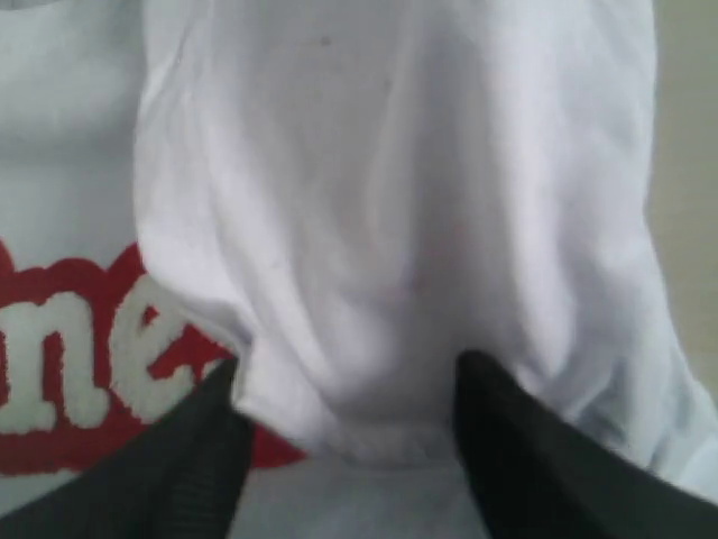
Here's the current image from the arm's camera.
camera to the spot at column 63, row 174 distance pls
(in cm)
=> about 18.7 centimetres
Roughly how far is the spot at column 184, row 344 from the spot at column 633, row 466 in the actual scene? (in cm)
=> about 11.7 centimetres
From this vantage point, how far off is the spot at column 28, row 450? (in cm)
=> about 17.4 centimetres
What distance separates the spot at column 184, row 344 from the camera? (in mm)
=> about 156 millimetres
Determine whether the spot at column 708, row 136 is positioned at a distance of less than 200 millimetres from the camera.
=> yes
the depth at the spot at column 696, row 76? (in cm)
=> about 11.8 centimetres
